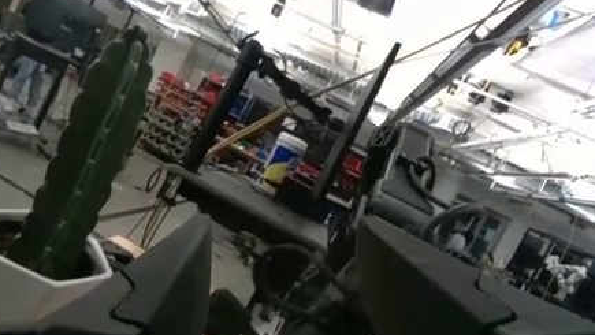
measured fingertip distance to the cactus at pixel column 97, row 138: 32.1cm
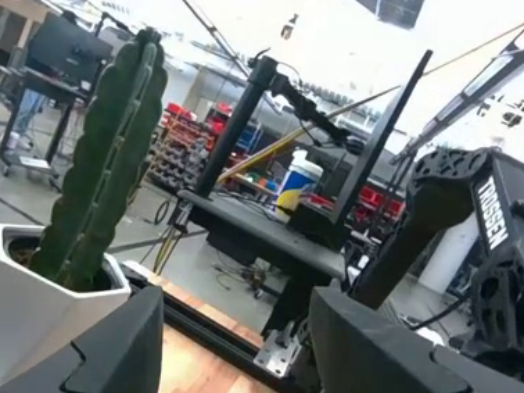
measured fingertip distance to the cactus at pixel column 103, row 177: 30.3cm
